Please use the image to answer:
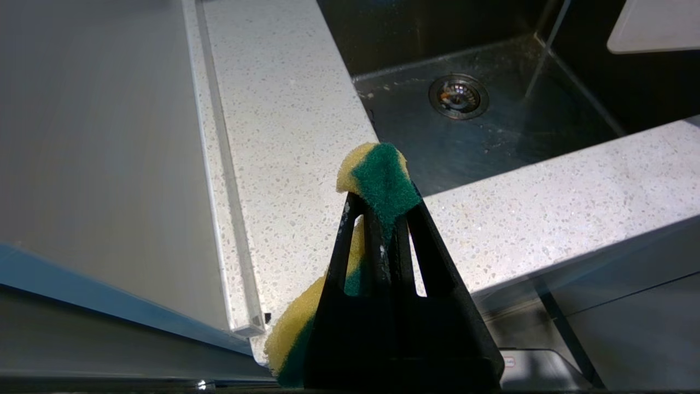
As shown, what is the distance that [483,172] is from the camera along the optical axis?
2.027ft

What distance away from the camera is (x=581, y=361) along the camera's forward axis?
0.91 meters
